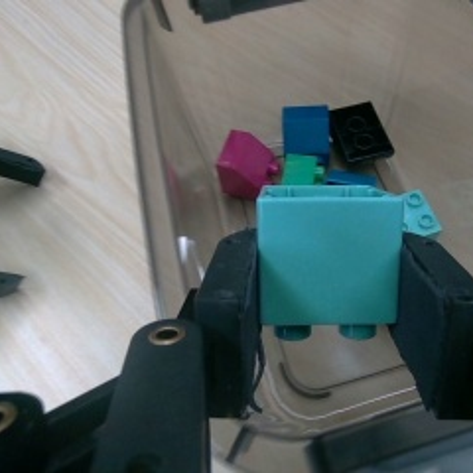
### With depth measured from the camera, does `depth(the magenta block seen at (247, 162)) < depth(the teal block seen at (328, 227))` hold?
no

### Suppose the camera were aimed squarely at the magenta block seen at (247, 162). Which way, left or right, should it pan to center the teal block seen at (328, 227)?
right

